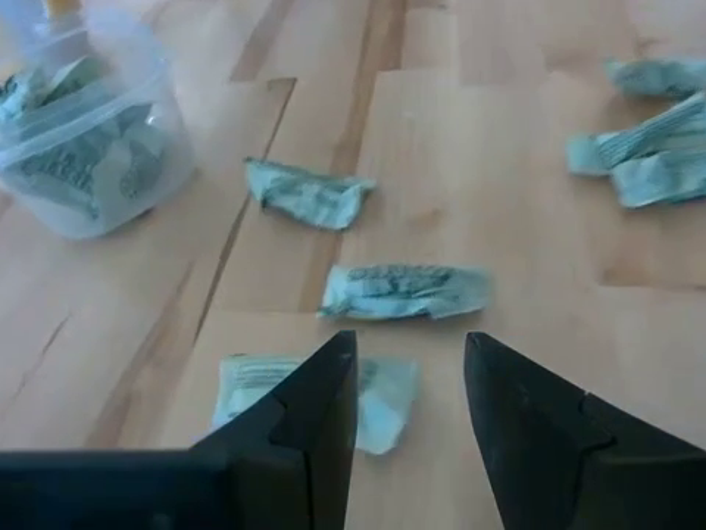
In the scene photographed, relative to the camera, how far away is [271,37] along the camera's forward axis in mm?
301

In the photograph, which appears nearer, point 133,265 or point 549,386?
point 549,386

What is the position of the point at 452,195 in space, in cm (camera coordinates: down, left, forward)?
(-2.7, -3.9, 18.6)

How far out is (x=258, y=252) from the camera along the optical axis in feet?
0.599

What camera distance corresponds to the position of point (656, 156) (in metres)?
0.162

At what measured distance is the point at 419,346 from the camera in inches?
5.73

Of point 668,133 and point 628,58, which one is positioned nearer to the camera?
point 668,133

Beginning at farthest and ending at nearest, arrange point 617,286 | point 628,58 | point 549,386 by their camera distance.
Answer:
1. point 628,58
2. point 617,286
3. point 549,386

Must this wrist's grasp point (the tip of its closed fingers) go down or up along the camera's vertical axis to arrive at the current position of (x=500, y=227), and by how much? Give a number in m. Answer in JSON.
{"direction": "up", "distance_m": 0.034}

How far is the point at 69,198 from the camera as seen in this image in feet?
0.604

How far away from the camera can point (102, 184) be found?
187mm

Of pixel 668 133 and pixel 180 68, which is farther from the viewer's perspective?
pixel 180 68

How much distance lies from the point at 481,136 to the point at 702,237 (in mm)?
93

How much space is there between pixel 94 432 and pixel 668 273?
7.30 inches

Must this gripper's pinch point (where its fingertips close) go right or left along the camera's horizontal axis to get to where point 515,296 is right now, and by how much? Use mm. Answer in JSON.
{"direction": "right", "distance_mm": 39}

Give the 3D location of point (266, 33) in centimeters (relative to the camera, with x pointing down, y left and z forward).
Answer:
(-14.7, 5.5, 30.5)

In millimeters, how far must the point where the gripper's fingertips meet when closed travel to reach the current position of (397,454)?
35

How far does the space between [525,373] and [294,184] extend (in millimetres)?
127

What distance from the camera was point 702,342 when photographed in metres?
0.132

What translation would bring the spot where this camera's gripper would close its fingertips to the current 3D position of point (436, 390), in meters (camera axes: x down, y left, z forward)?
(0.016, -0.010, 0.027)

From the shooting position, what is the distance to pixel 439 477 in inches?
4.75

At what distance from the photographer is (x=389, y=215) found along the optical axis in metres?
0.184

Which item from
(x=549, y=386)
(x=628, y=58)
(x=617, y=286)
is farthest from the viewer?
(x=628, y=58)

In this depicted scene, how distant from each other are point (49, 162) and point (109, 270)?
4.5 cm

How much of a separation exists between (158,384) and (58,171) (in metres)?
0.086

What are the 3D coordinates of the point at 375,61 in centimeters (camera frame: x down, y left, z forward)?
(-11.2, -1.3, 26.2)

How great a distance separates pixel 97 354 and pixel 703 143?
9.00 inches
